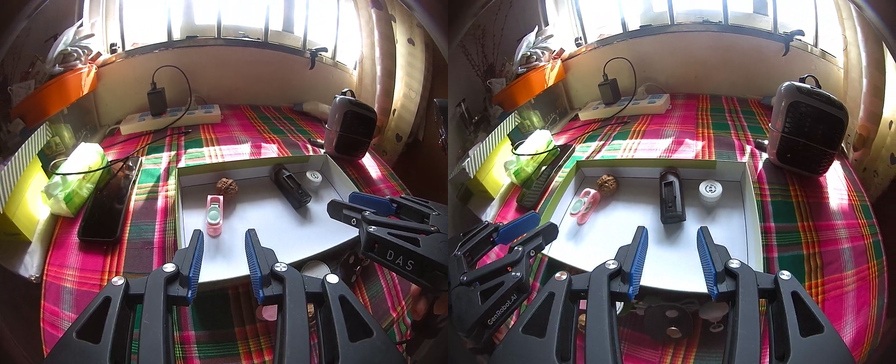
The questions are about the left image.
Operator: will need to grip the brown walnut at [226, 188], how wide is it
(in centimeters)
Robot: 2.7
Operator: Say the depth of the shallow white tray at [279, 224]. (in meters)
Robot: 0.196
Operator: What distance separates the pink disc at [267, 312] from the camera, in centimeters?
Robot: 11.2
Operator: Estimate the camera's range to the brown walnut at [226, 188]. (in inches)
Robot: 8.1
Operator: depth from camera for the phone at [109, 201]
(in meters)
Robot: 0.204
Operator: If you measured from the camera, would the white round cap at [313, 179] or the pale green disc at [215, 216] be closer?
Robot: pale green disc
